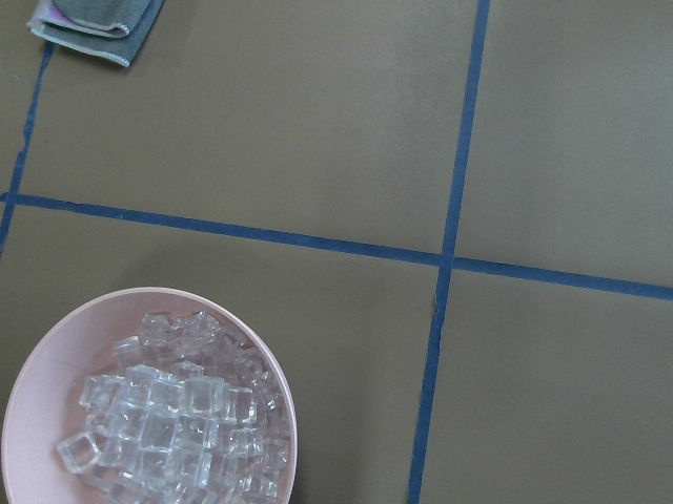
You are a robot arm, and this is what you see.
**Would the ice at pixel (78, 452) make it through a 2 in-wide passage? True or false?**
True.

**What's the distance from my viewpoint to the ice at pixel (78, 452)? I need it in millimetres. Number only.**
360

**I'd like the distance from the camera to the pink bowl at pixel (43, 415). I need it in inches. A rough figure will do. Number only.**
14

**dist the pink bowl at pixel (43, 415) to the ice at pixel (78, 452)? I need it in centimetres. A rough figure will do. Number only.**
4

